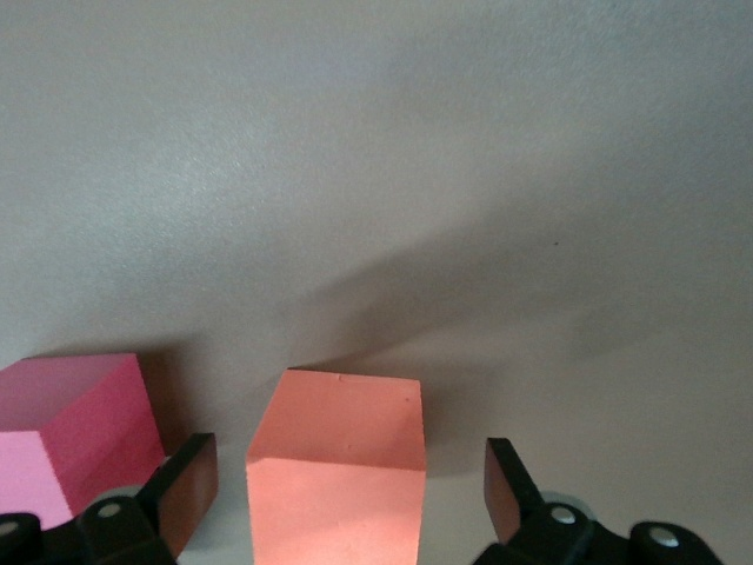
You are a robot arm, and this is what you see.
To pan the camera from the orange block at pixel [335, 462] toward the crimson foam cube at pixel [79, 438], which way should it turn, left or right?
Left.
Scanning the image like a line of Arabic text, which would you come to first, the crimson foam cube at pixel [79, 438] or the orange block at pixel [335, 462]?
The orange block.
